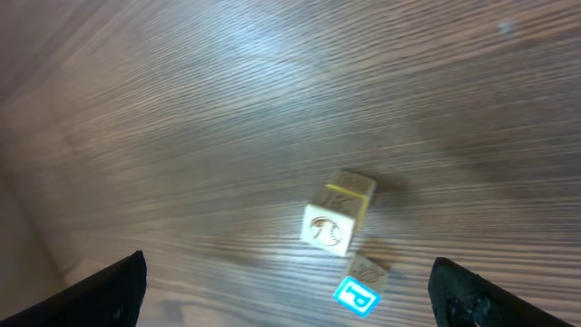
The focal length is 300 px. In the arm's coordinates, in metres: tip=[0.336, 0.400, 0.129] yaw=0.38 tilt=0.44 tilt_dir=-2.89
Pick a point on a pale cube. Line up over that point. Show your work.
Pale cube: at (338, 219)
Spot straight below the gripper: (371, 147)
Error right in the image ≈ -0.006 m
Error up in the image ≈ -0.028 m
Image right, in the arm's axes = (cos(yaw), sin(yaw)) = (cos(0.38), sin(0.38)) = (0.929, 0.371)
Image up, in the arm's axes = (-sin(yaw), cos(yaw)) = (-0.371, 0.929)
Move = error right · image right + error up · image up = -0.006 · (0.929, 0.371) + (-0.028) · (-0.371, 0.929) = (0.005, -0.028) m
New position = tip + move = (0.336, 0.400) + (0.005, -0.028) = (0.341, 0.372) m
Distance to move = √(0.005² + (-0.028)²) = 0.028 m
Lined up to begin with (within 0.02 m)? 0.028 ≥ 0.02, so no
